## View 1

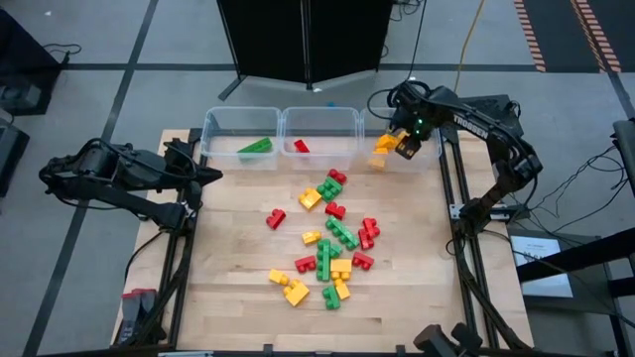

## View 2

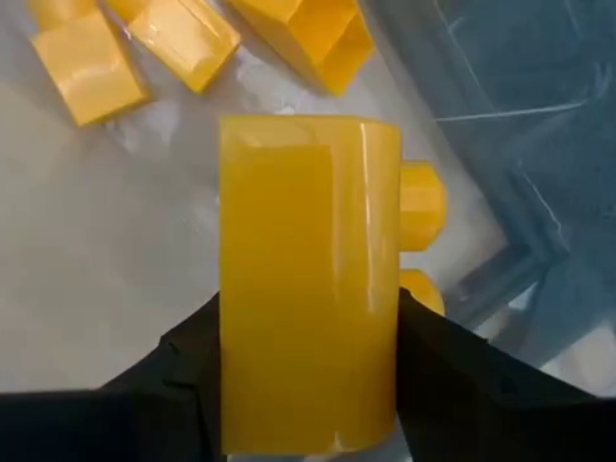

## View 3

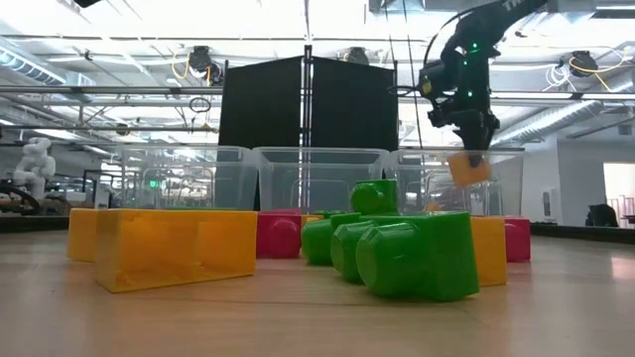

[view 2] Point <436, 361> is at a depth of 7.3 cm.
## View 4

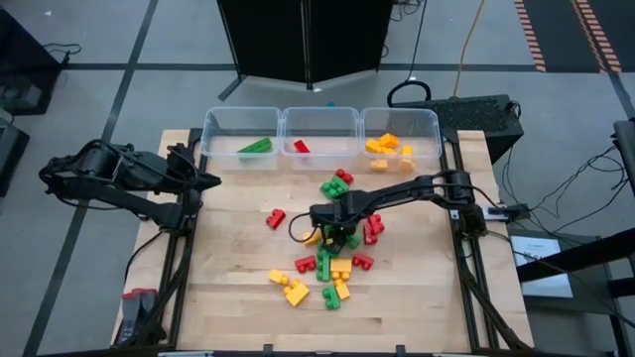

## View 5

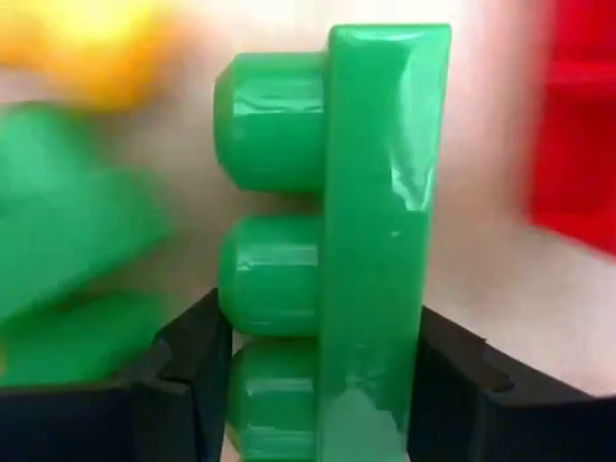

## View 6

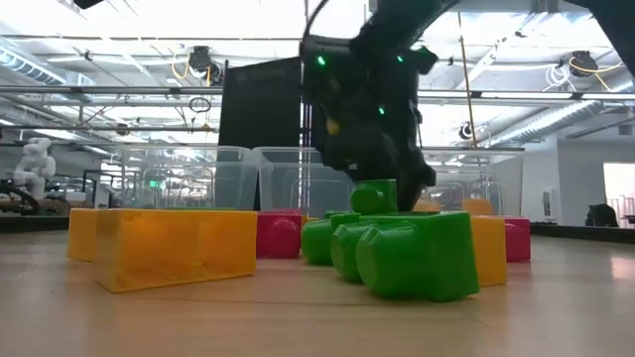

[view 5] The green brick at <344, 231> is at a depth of 6.9 cm.
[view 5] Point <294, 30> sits 9.5 cm from the camera.
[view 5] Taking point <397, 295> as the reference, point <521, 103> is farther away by 2.8 cm.
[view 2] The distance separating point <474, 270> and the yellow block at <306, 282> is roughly 25.2 cm.
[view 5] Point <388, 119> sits 6.5 cm from the camera.
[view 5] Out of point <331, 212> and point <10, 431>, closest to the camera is point <10, 431>.
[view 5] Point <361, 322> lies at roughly 7.3 cm from the camera.
